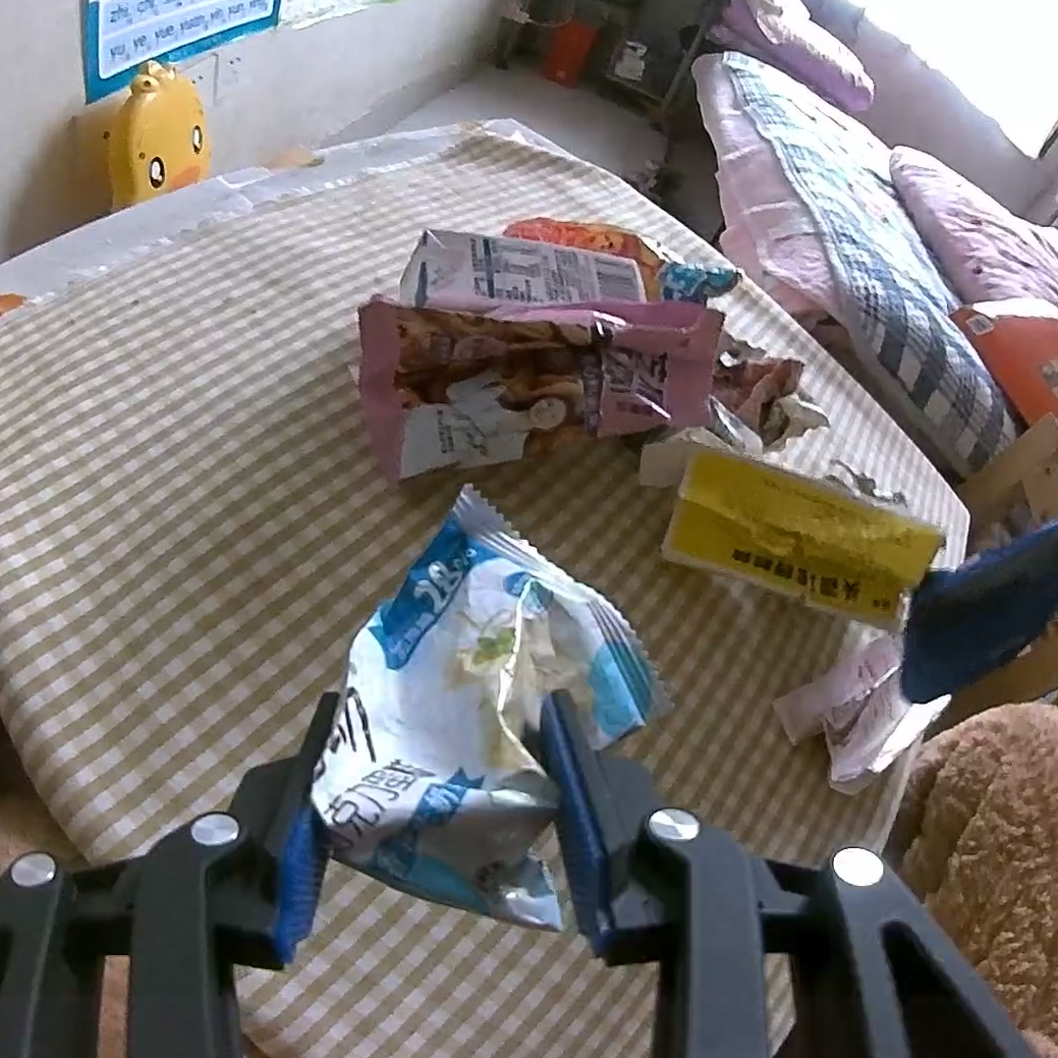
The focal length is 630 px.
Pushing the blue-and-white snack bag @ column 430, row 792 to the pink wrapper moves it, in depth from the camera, farther
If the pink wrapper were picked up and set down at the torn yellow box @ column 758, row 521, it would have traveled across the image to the right.
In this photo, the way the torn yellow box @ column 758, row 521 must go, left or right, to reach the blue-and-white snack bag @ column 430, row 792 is left.
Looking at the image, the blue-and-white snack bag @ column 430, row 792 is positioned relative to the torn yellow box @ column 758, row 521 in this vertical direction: down.
